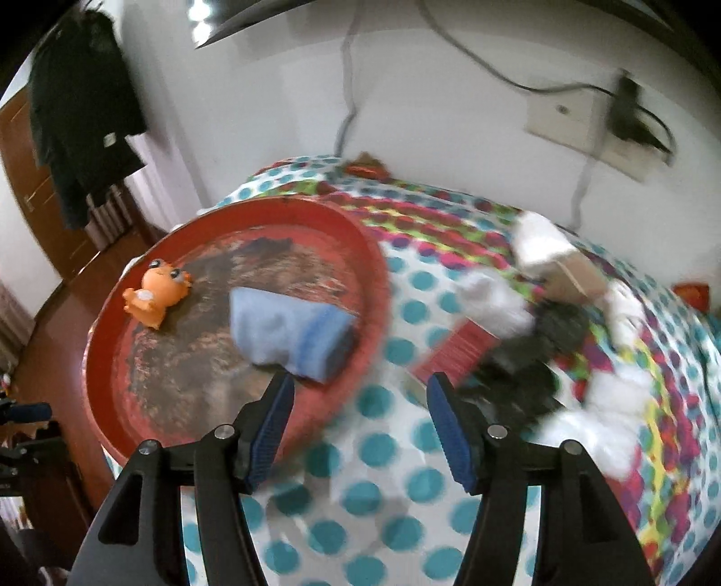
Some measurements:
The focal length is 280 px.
Please tell me the depth of the red box at pixel (x=455, y=352) as seen from the camera. Use centimetres.
17
Looking at this photo, would you say the dotted cloth at pixel (x=383, y=487) is nearer to the camera than the small cardboard box at pixel (x=572, y=275)? (Y/N)
Y
What's the camera depth reading for the spot at (x=334, y=164)? Use centimetres.
40
Length of the straight line joining the red box at pixel (x=455, y=352) and the orange toy animal at pixel (x=156, y=293)? Use centimetres.
27
The orange toy animal at pixel (x=156, y=293) further away than the folded blue cloth at pixel (x=289, y=334)? (Y/N)
Y
Tell me: the spot at (x=148, y=185) or the round red tray at pixel (x=374, y=266), which is nearer the camera?
round red tray at pixel (x=374, y=266)
From the camera's point of view, is the spot at (x=416, y=155) more than 20 centimeters away? (Y/N)
Y
